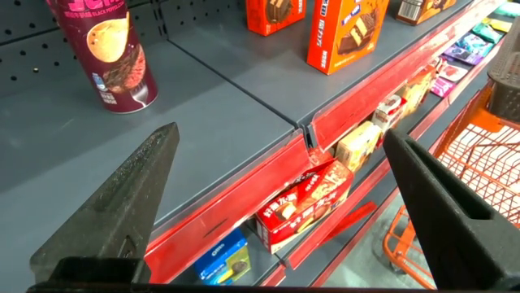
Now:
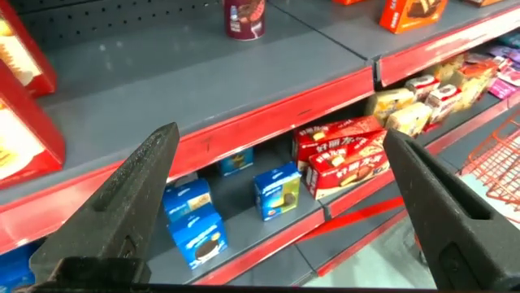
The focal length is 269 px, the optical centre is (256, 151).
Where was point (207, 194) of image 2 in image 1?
out of view
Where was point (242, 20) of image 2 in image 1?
[115, 90]
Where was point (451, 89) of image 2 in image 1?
[396, 101]
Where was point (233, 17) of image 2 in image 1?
[101, 87]
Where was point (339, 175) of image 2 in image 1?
[293, 225]
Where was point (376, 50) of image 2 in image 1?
[306, 104]
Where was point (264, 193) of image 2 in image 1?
[205, 277]
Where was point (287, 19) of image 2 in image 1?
[191, 66]
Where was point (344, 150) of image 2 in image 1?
[294, 196]
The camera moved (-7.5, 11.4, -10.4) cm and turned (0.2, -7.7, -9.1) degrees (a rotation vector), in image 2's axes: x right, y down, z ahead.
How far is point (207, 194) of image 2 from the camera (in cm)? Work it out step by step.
Same point in image 1: out of view, so can't triangulate
Depth ≈ 56.5 cm
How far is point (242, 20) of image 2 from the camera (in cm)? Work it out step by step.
Same point in image 1: (115, 90)
Lens distortion: small
With the camera's turn undone = (115, 90) rotated by (-0.2, 7.7, 9.1) degrees = (169, 77)
Parallax in x = 169 - 242 = -73 px
Pixels from centre = 169 - 256 = -87 px
Depth = (focal length · move right - pixels from centre · move ahead) / parallax = (269 · (-7.5) - (-87) · (-10.4)) / (-73) = (-2017.5 - 904.8) / (-73) = -2922.3 / (-73) = 40.0 cm
